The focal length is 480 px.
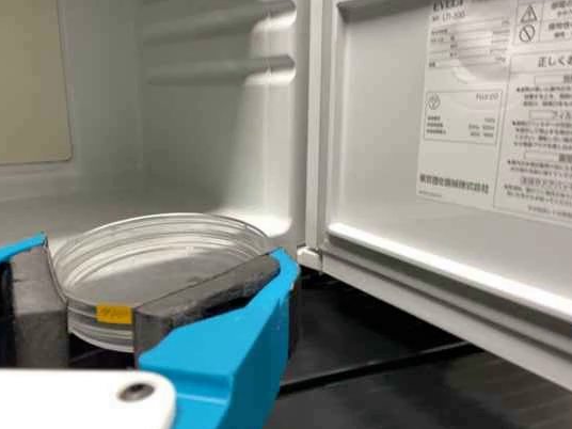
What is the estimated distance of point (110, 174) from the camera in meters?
0.586

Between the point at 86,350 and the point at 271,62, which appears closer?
the point at 86,350

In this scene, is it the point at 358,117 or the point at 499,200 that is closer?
the point at 499,200

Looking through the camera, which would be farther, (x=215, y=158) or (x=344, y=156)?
(x=215, y=158)

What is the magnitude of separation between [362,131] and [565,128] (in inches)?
5.79

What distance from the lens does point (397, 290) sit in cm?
33.6

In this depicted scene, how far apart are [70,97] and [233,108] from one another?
21.3 cm

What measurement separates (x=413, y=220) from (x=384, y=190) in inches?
1.29

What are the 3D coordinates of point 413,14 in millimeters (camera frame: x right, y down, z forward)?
(77, -121, 291)

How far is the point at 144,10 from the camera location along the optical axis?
0.550m

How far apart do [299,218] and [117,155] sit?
0.278 metres

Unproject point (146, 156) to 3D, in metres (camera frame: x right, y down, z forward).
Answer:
(-0.172, -0.072, 0.597)

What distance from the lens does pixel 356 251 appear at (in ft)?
1.199

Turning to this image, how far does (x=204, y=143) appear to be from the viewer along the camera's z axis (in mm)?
508

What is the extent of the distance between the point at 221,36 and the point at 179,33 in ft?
0.249

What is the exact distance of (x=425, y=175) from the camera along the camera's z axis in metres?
0.300

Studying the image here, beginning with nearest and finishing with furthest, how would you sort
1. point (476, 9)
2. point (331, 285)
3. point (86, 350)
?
point (476, 9) → point (86, 350) → point (331, 285)

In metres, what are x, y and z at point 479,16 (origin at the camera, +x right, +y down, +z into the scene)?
(0.102, -0.104, 0.252)

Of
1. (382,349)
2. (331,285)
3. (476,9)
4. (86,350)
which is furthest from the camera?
(331,285)

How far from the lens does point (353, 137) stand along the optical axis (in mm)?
357

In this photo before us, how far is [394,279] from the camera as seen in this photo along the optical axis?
33.5 centimetres

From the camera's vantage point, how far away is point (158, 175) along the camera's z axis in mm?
588

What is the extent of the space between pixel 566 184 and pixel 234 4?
0.325 meters
